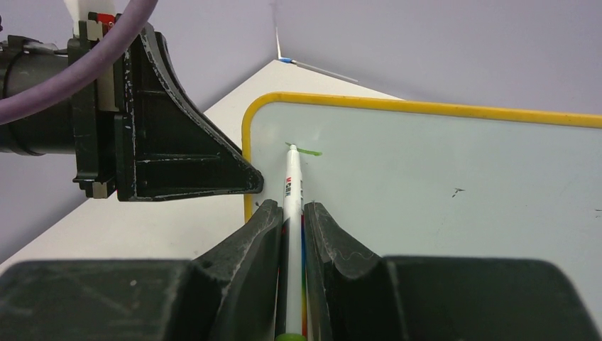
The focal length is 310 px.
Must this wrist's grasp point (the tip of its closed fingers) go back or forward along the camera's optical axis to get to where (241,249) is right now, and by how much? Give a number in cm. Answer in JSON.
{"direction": "back", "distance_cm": 6.4}

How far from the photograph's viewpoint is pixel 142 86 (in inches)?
6.60

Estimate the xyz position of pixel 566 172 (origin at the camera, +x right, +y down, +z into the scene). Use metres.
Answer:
(0.148, 0.001, 0.168)

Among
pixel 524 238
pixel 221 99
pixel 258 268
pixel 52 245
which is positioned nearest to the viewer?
pixel 258 268

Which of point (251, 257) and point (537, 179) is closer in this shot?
point (251, 257)

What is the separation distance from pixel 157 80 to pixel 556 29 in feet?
1.714

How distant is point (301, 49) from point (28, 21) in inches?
19.77

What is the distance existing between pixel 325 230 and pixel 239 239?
0.090 ft

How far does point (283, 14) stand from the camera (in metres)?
0.693

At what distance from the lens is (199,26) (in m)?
0.562

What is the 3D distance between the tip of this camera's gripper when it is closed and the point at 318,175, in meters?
0.058

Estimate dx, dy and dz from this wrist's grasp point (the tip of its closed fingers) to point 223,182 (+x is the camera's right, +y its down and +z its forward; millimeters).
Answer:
(-46, -10, 51)

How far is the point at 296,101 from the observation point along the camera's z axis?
7.53 inches

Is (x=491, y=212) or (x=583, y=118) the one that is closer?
(x=583, y=118)

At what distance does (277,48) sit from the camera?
2.509 ft

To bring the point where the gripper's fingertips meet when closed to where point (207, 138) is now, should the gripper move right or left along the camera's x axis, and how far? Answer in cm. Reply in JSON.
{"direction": "left", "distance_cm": 5.3}

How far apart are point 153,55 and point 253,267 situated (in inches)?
5.55

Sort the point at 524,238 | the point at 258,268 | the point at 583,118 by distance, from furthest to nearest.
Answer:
the point at 524,238, the point at 583,118, the point at 258,268

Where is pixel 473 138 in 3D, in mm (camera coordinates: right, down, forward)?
(100, -18, 174)

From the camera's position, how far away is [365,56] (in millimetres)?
637

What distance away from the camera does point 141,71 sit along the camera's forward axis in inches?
6.53

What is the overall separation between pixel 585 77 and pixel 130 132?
0.579 m

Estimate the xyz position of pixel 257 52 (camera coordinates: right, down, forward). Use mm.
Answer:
(-96, -272, 713)

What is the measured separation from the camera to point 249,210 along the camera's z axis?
22.4cm

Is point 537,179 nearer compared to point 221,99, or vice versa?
point 537,179

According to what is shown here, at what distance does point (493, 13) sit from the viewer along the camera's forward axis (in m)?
0.452

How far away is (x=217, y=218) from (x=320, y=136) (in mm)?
303
